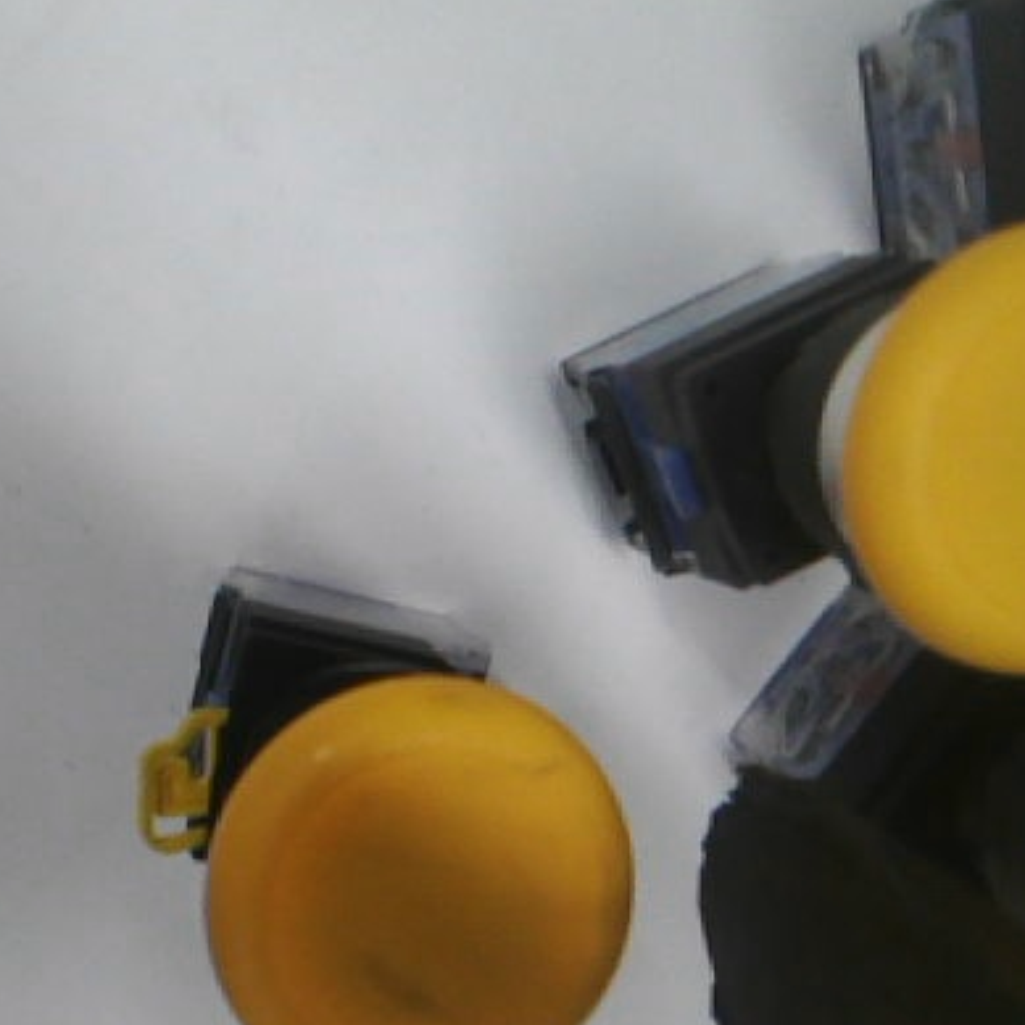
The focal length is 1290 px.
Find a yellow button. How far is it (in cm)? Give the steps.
Location: (422, 852)
Edge pixels: (209, 890), (631, 890)
Size in the image = 631 - 209 = 422 px
Real size: about 3.7 cm
Distance = focal length * real size / size in the image = 1290 * 3.7 / 422 = 11.3 cm
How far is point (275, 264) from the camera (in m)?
0.173
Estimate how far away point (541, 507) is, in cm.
18.4
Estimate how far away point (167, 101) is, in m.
0.167
